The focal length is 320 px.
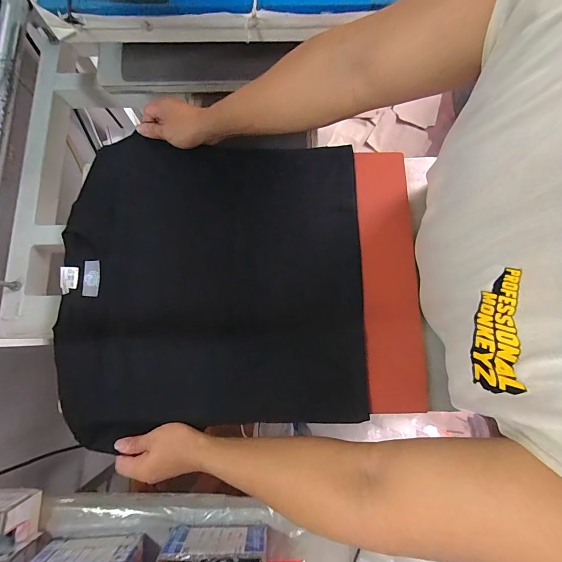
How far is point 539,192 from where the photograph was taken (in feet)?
0.689

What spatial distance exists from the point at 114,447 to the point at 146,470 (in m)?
0.060

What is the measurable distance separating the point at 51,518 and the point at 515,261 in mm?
746

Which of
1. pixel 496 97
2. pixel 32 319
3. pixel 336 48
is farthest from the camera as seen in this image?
pixel 32 319

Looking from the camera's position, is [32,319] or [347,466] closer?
[347,466]

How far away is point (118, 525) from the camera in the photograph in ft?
1.745

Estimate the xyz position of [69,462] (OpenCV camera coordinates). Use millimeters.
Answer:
(-544, 466, 803)

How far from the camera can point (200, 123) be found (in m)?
0.470

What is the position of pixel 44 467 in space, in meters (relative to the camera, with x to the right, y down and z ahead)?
(-0.575, 0.454, 0.759)

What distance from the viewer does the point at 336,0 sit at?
42.5cm

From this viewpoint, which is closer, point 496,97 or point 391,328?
point 496,97

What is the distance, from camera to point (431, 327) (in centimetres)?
46.6

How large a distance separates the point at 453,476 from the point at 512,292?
5.46 inches

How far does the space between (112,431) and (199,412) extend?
0.120m

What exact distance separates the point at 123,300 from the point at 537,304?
0.486 metres

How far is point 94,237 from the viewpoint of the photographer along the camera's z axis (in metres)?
0.494

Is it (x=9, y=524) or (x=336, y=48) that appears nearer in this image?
(x=336, y=48)

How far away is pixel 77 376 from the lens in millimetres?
437

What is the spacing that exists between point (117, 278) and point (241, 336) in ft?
0.699

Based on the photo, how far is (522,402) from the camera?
0.216 metres

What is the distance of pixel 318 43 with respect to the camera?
36.3cm

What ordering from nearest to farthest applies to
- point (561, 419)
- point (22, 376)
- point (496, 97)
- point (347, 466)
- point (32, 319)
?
point (561, 419)
point (496, 97)
point (347, 466)
point (32, 319)
point (22, 376)

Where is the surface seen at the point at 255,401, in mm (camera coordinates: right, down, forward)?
(-37, 175, 457)
